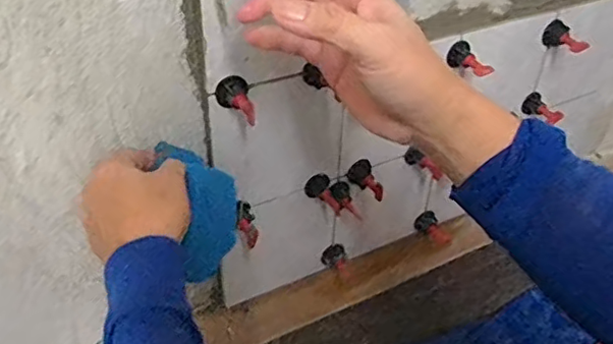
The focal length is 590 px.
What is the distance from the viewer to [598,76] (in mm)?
884

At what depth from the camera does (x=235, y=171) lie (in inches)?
24.13

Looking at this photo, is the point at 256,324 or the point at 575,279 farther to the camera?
the point at 256,324

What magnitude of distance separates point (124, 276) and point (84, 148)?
0.174 metres

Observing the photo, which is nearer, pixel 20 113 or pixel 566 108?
pixel 20 113

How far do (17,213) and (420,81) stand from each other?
0.386 m

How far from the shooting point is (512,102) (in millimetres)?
803

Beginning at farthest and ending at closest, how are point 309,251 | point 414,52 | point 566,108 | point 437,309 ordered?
1. point 437,309
2. point 566,108
3. point 309,251
4. point 414,52

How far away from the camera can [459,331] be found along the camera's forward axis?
3.523ft

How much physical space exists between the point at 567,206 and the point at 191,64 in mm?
335

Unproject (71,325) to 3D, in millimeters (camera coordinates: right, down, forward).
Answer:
(-254, 166, 643)

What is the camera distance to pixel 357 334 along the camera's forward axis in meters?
0.991

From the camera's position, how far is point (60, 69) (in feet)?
1.569

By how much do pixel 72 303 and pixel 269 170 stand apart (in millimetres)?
249

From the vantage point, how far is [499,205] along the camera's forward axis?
0.387 metres

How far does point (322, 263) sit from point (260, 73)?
300 millimetres

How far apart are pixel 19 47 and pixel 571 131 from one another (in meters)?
0.772

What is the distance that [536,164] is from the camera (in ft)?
1.206

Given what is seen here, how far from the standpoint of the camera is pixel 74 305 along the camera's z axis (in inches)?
24.63

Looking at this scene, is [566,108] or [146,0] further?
[566,108]

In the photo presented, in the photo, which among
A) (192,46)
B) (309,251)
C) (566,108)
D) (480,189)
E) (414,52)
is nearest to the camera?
(414,52)

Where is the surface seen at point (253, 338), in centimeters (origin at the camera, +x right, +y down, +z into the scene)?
(-7.1, 22.0, 78.4)

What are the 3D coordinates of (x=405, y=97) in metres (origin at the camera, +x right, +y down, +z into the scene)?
(0.060, -0.045, 0.357)
